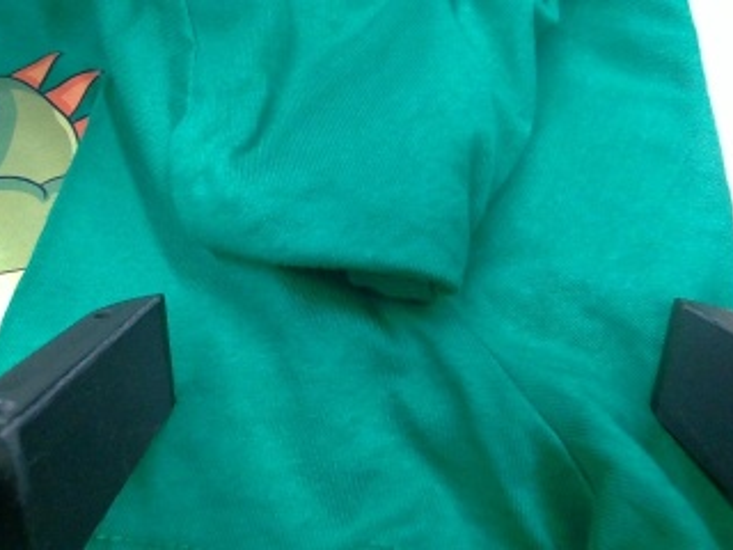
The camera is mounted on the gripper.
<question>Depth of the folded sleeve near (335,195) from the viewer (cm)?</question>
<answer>9.0 centimetres</answer>
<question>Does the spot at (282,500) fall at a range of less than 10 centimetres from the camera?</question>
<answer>yes</answer>
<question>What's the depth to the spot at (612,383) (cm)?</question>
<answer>8.6 centimetres</answer>
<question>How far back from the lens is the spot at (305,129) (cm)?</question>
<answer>9.4 centimetres</answer>
